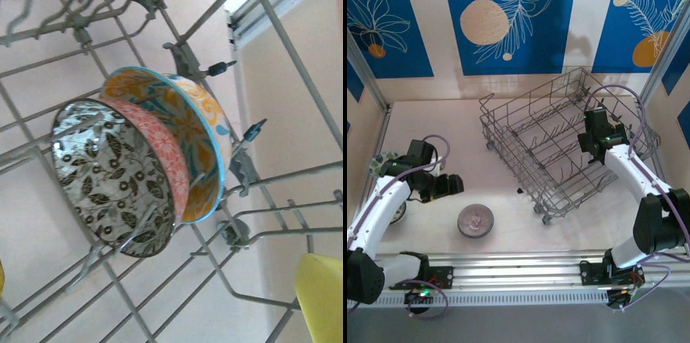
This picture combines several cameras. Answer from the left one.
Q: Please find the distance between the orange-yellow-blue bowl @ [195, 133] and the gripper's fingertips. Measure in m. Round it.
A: It's 0.15 m.
